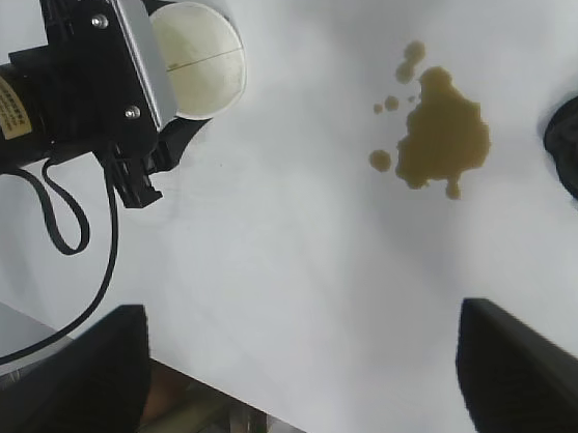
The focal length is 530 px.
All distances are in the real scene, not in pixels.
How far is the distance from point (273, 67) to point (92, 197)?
0.268 meters

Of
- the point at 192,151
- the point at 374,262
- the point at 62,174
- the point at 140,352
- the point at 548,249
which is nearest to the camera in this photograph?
the point at 140,352

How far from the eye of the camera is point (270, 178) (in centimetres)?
41.0

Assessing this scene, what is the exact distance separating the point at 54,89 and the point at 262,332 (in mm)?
253

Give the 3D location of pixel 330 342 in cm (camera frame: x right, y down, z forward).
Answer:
(3.1, 9.4, 39.8)

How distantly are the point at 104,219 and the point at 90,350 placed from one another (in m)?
0.479

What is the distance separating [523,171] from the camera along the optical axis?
298 millimetres

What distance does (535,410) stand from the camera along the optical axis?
88 millimetres

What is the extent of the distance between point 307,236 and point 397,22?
0.530ft

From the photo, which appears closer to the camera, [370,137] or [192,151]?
[370,137]

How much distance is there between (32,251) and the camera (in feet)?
2.123

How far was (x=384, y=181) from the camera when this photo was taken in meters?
0.352

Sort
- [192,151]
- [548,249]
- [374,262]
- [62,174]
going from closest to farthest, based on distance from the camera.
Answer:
[548,249] → [374,262] → [192,151] → [62,174]

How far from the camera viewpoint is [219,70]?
16.21 inches

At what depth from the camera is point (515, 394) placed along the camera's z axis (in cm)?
9.5

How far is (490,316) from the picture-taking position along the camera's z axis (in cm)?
10.7

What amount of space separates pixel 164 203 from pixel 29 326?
0.579m

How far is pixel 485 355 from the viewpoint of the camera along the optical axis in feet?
0.349

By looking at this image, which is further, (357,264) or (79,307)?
(79,307)

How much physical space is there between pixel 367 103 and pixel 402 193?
0.209ft

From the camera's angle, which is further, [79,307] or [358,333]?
[79,307]

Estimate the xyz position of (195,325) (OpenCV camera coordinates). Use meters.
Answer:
(-0.085, 0.099, 0.485)

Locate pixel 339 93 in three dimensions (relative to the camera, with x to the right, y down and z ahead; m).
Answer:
(0.035, -0.084, 0.361)
